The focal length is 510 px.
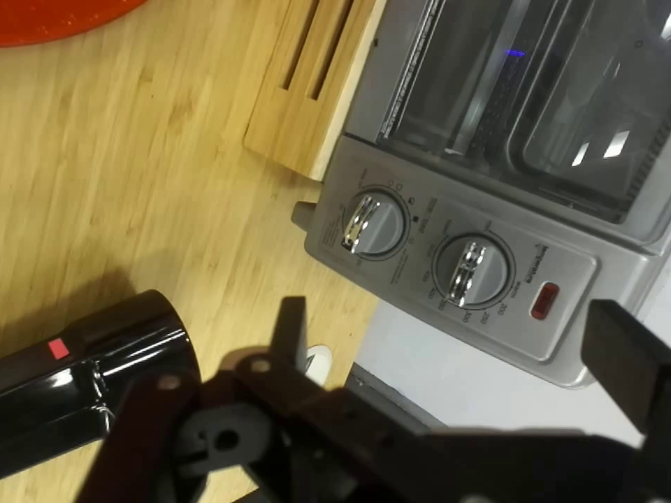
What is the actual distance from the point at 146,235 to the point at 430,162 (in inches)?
7.22

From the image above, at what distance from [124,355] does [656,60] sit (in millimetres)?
318

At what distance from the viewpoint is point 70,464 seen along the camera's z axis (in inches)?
14.69

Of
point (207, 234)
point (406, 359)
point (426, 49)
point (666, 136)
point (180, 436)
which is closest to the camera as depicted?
point (180, 436)

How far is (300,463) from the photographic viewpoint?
0.317ft

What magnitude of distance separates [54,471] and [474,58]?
1.336 feet

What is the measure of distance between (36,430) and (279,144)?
20.9cm

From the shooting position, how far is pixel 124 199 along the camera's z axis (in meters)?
0.309

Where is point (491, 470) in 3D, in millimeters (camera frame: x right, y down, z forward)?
(26, 36, 83)

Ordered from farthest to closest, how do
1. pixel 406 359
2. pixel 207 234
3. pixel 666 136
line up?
pixel 406 359 > pixel 207 234 > pixel 666 136

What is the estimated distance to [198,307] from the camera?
1.284 ft

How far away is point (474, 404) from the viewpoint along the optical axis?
765mm

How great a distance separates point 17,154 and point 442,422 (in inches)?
27.79

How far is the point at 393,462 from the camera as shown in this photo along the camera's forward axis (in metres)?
0.079

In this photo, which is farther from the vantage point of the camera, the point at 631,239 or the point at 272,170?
the point at 272,170

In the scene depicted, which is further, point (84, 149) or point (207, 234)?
point (207, 234)

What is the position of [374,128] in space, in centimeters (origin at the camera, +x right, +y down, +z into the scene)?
(2.3, -7.1, 29.6)

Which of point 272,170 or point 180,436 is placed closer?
point 180,436

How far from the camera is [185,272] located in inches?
14.43

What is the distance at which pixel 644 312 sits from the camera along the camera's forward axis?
26.7 cm

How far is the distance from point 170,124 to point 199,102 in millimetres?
22

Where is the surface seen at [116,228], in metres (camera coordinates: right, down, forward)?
(-0.131, -0.014, 0.313)

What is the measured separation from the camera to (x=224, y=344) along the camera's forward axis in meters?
0.434
